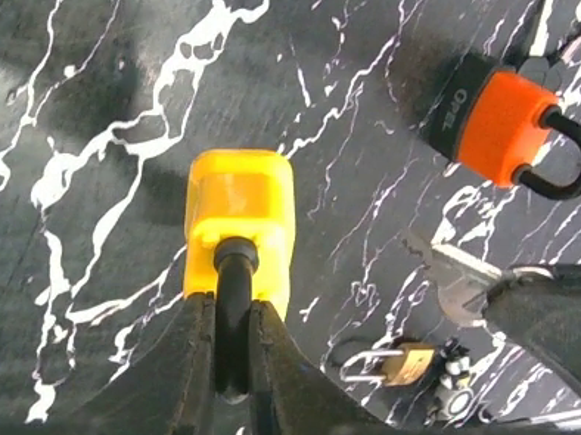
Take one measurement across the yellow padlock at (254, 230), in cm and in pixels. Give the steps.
Actual size ≈ 2.7 cm
Opposite edges: (185, 225), (295, 233)
Apparent size = √((295 − 185)² + (233 − 225)²) = 110 px
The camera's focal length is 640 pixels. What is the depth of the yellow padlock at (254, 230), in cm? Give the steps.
Depth = focal length × actual size ÷ apparent size = 640 × 2.7 ÷ 110 = 15.7 cm
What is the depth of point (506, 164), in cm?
26.1
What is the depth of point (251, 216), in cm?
14.9
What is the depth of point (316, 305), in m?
0.33
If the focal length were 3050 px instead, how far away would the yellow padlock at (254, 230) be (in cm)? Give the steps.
Depth = focal length × actual size ÷ apparent size = 3050 × 2.7 ÷ 110 = 74.9 cm
